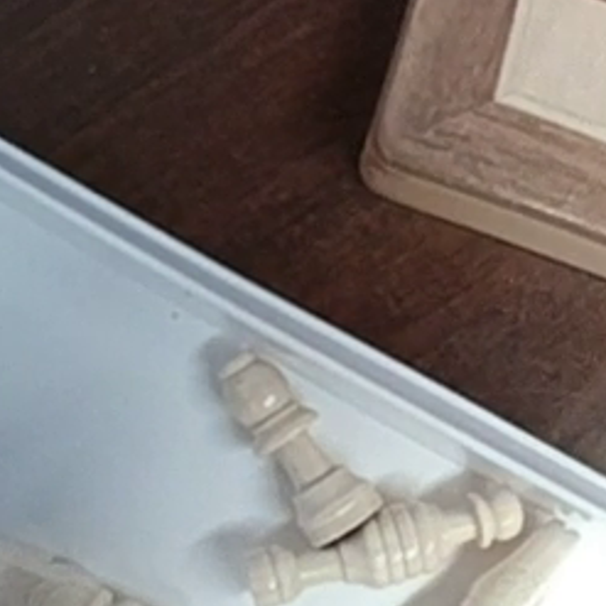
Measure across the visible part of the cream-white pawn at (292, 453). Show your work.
True size: about 4.2 cm
Opposite edges: (223, 368), (353, 528)
Size in pixels = sqrt((353 - 223)^2 + (528 - 368)^2) = 206 px
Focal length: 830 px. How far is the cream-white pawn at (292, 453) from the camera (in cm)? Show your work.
Depth = focal length * true size / size in pixels = 830 * 4.2 / 206 = 16.9 cm
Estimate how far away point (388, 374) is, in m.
0.138
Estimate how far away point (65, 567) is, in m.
0.162
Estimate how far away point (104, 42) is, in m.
0.199
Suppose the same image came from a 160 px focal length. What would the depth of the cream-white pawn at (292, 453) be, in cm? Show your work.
Depth = focal length * true size / size in pixels = 160 * 4.2 / 206 = 3.3 cm
